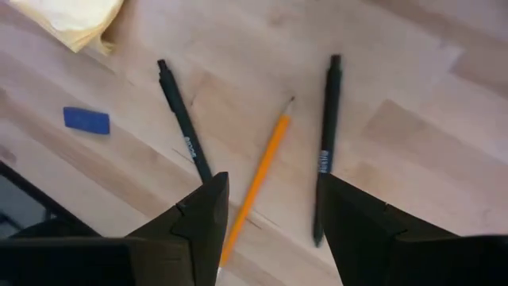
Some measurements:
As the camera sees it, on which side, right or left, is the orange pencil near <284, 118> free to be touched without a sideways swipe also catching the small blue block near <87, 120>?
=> right
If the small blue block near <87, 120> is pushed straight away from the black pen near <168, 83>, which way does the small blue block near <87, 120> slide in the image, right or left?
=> left
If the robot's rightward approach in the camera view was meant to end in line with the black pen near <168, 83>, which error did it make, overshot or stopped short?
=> overshot
